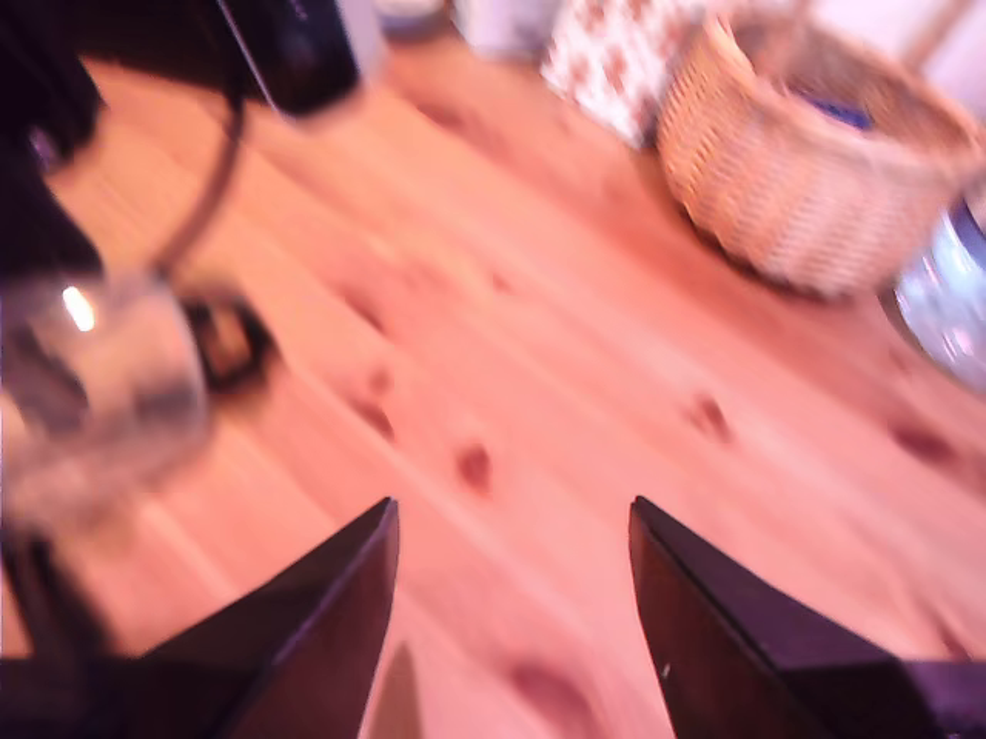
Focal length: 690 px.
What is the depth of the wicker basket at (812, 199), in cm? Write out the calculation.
Actual size ≈ 20.5 cm
Opposite edges: (675, 77), (931, 228)
Apparent size = √((931 − 675)² + (228 − 77)²) = 297 px
Distance from the camera = focal length × actual size / apparent size = 690 × 20.5 / 297 = 47.6 cm
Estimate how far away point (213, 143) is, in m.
0.46
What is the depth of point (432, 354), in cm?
38.1
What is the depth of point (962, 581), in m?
0.37
